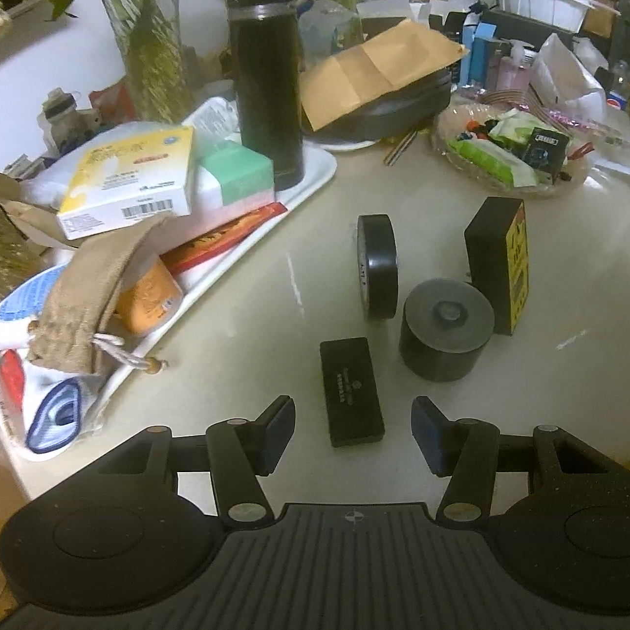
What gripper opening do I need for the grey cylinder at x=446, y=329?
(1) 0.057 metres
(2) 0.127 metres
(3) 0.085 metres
1
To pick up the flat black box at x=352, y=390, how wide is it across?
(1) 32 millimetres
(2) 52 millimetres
1
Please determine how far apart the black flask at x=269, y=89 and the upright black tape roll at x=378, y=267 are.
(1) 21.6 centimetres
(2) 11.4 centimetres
1
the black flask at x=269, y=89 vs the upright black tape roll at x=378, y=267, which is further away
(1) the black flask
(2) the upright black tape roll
1
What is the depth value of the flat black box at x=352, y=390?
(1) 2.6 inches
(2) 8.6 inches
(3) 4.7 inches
2
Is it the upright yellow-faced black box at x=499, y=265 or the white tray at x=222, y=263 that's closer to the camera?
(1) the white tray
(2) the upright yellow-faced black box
2
